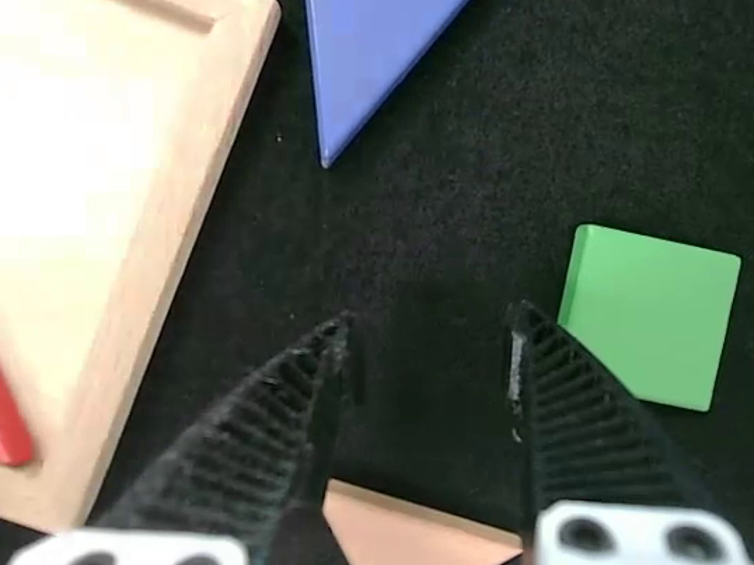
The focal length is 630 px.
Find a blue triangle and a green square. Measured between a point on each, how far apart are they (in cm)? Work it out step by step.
Blue triangle: pixel (381, 13), depth: about 13.6 cm
Green square: pixel (649, 318), depth: about 13.9 cm
Difference in the image plane: about 8.8 cm
Depth difference = 13.9 - 13.6 = 0.3 cm
Straight-line distance = sqrt(difference in the image plane^2 + depth difference^2) = sqrt(8.8^2 + 0.3^2) = 8.8 cm
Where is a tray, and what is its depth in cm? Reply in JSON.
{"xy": [101, 174], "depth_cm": 14.1}
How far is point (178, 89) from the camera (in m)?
0.14
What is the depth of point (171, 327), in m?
0.14
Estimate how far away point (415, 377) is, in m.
0.14
